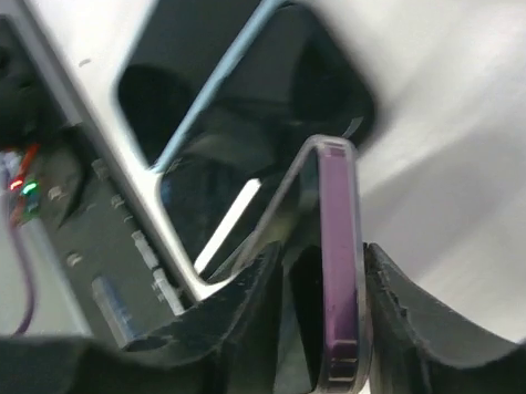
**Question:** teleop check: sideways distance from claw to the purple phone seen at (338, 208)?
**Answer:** For the purple phone seen at (338, 208): 0.2 inches to the right.

